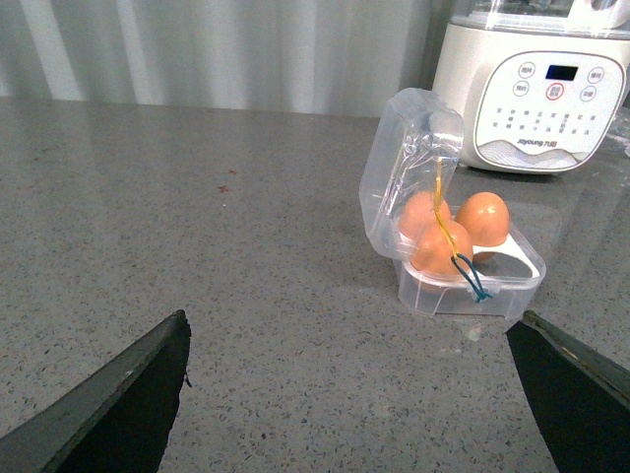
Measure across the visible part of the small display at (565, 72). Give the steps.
True size ≈ 3.0 cm
Edges: (548, 71), (575, 73)
Apparent size = √((575 - 548)² + (73 - 71)²) = 27 px
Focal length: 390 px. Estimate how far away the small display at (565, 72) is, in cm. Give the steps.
Distance from the camera = focal length × true size / apparent size = 390 × 3.0 / 27 = 43.3 cm
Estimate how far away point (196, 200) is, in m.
0.411
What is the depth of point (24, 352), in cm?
23.4
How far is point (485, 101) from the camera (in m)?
0.451
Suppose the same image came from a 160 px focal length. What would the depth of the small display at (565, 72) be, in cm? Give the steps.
Distance from the camera = focal length × true size / apparent size = 160 × 3.0 / 27 = 17.8 cm
